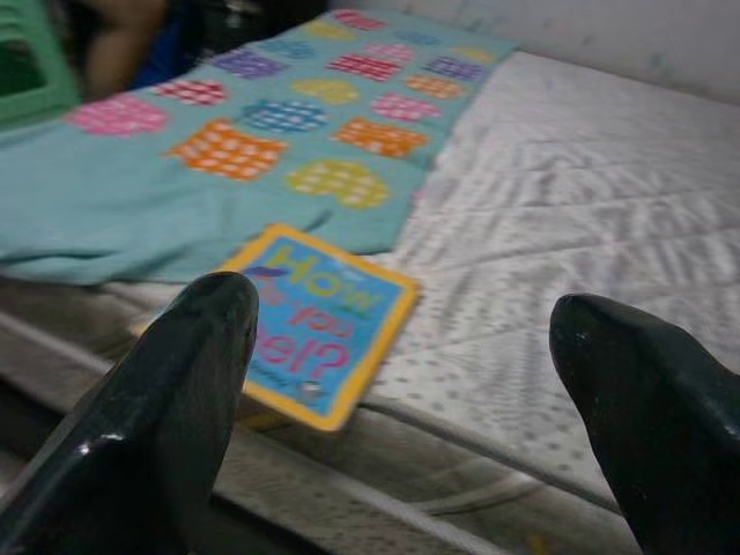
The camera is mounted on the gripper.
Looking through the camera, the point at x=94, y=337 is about 393 millimeters away.
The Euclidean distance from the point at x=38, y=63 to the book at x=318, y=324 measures 1021 millimeters.
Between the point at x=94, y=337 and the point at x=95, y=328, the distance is 8 millimeters.
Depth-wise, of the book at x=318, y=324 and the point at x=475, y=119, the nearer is the book at x=318, y=324.
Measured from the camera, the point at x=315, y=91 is 831 millimeters away.
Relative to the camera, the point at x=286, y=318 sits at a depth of 376 millimeters.
